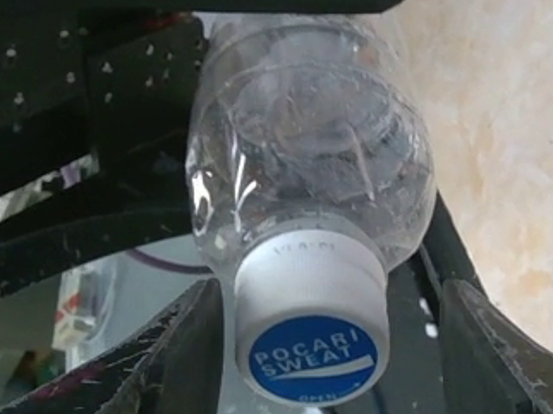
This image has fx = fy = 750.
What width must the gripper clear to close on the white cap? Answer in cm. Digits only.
2.8
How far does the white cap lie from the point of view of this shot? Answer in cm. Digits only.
13.3
